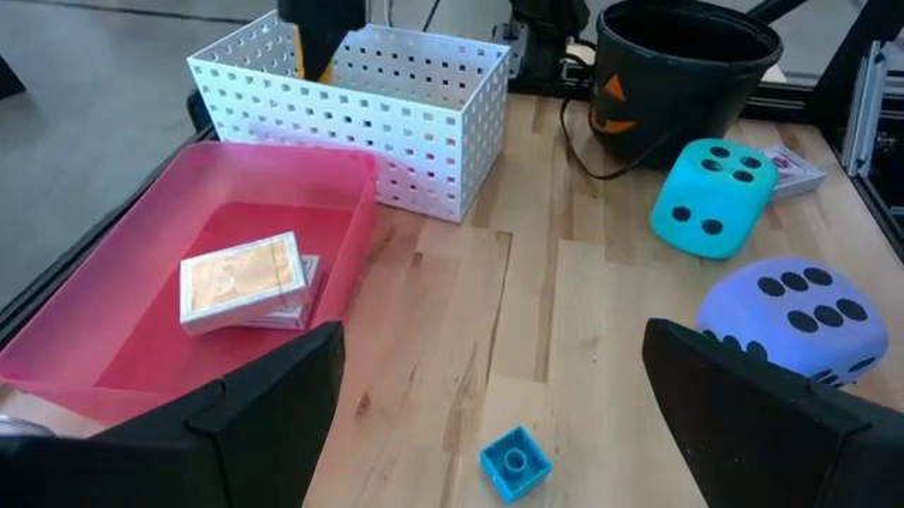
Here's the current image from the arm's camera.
measured fingertip distance to the small blue brick at 516,463 = 8.2 inches.
